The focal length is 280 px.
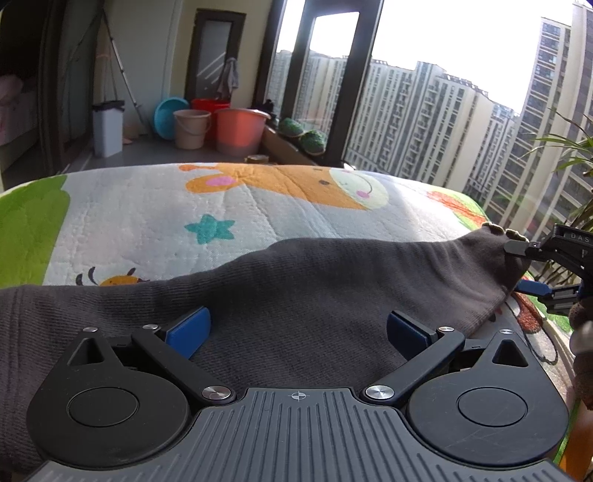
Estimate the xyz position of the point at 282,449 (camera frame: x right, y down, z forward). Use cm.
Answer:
(-0.3, 4.0, 4.3)

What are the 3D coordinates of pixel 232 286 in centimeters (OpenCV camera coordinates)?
(-3.7, 2.4, 15.5)

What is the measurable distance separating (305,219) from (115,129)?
1.94 meters

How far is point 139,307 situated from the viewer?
0.410 feet

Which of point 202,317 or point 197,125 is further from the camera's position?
point 197,125

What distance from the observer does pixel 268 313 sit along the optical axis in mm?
150

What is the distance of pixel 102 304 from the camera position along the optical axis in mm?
116

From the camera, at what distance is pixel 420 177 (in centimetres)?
110.6

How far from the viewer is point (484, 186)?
944mm

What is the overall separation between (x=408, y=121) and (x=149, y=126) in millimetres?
1957

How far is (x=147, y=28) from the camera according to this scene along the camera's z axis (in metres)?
1.45

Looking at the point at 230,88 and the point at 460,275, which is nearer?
the point at 460,275

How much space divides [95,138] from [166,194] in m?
1.87

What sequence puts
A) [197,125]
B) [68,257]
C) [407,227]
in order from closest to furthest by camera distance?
1. [68,257]
2. [407,227]
3. [197,125]

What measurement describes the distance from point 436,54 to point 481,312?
3.944 ft

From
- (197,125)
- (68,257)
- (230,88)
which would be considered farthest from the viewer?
(230,88)

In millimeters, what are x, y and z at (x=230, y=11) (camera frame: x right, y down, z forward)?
(-568, -1976, 1678)

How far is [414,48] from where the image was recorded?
929 millimetres

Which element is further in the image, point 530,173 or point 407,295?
point 530,173

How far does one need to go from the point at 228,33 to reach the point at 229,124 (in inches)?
38.99

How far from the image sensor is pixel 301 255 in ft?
0.58

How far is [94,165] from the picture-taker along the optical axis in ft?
4.63

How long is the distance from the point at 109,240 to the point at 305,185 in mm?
236
